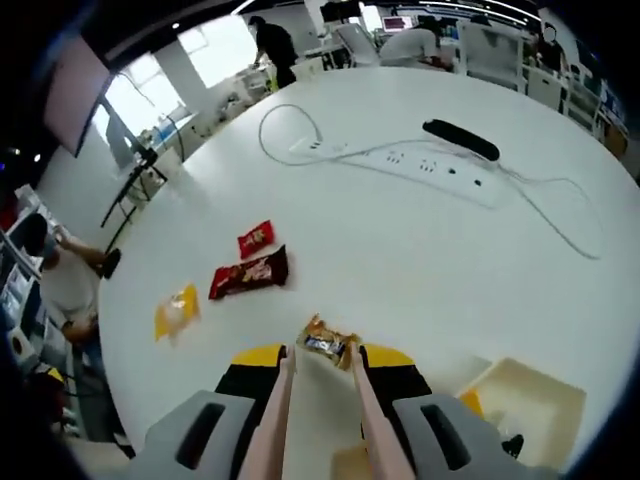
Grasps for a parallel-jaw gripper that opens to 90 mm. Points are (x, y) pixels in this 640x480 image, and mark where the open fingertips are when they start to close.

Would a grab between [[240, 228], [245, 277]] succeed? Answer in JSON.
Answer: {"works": false, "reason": "blocked"}

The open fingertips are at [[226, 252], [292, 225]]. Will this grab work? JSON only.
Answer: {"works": true}

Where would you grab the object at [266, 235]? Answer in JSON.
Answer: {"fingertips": [[230, 252], [287, 230]]}

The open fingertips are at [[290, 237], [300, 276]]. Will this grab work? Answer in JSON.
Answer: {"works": false, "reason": "slips"}

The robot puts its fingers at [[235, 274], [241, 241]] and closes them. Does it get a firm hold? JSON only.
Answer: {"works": false, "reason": "finger_hits_object"}

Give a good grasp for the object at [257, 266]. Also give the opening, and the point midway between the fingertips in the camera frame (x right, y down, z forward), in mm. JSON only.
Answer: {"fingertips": [[243, 298], [244, 261]], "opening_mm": 42, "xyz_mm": [-78, 31, 199]}

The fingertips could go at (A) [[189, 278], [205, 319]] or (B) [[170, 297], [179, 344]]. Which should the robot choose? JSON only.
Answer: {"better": "B", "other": "slips"}

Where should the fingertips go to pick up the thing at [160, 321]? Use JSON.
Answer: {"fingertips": [[163, 301], [187, 338]]}

